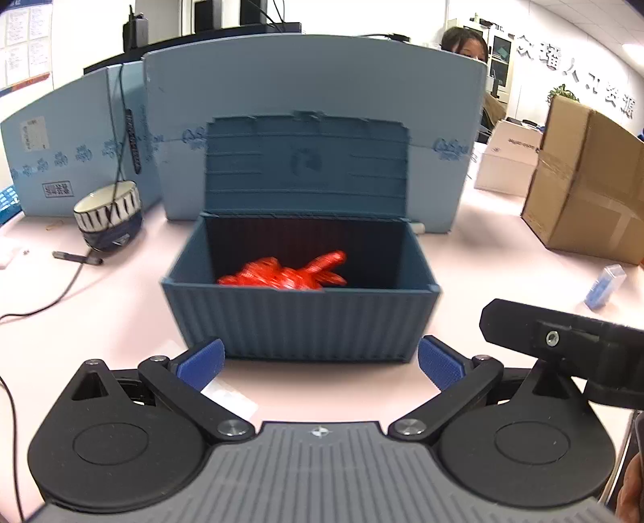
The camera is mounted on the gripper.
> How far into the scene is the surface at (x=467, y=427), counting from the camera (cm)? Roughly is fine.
Approximately 6 cm.
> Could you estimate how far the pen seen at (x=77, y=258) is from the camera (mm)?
Approximately 362 mm.
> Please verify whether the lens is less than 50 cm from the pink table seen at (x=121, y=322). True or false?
True.
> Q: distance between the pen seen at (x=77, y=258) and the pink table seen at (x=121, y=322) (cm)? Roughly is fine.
Approximately 19 cm.
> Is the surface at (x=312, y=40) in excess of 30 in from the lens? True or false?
False.
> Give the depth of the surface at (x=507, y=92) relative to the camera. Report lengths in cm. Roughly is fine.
Approximately 273 cm.
